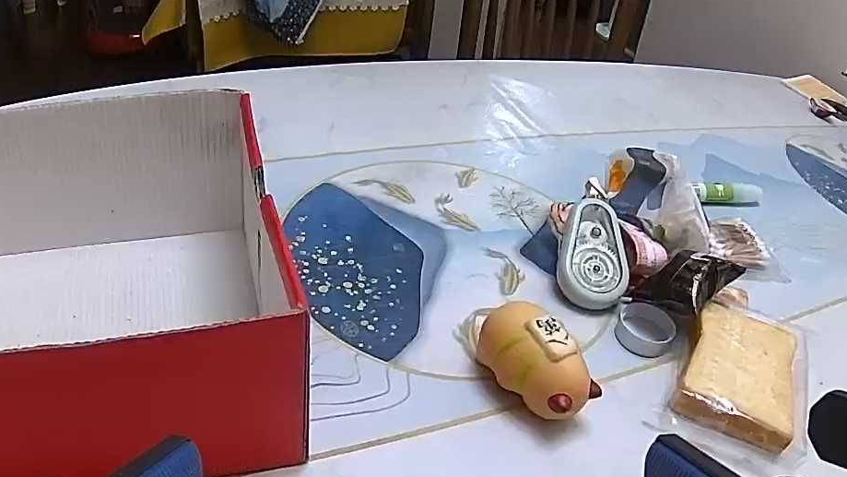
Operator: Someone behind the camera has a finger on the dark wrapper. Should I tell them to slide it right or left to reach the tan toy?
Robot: left
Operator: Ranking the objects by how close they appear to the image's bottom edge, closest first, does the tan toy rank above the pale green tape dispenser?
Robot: yes
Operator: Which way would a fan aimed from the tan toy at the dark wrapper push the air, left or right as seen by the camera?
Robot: right
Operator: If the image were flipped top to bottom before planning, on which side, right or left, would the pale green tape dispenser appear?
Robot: right
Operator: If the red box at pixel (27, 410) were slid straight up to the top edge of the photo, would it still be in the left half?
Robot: yes
